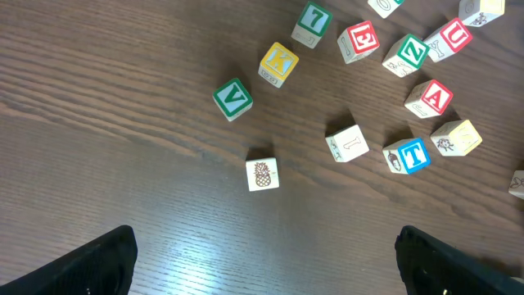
Prompt: Putting the yellow-faced cube @ x=279, y=61 into the spot the yellow block @ x=464, y=136 currently occupies means moving it which way in the image, right or left?
Response: right

Prompt: If the image gets a direction arrow showing which way the gripper must move to reach the yellow block @ x=464, y=136, does it point right or left?
Response: right

Prompt: Suppose the yellow-faced cube @ x=279, y=61 gets towed away from the red-faced cube @ x=359, y=43. Which side of the yellow-faced cube @ x=279, y=61 is at the front, right or left?
Response: left

Prompt: In a Cartesian frame with y pointing up over the image, would subtracting the y of the yellow-faced cube @ x=279, y=61 from the y of the white picture cube @ x=479, y=11 give a negative or positive number?
Response: positive

Prompt: Reading the picture downward from its upper edge, which comes last, the yellow-faced cube @ x=279, y=61 or the yellow block @ x=464, y=136?
Response: the yellow block

Prompt: With only rightward moves allowed in the camera's view, which of the white picture cube @ x=479, y=11 or the red-faced cube @ x=359, y=43 should be moved to close the gap between them?
Response: the red-faced cube

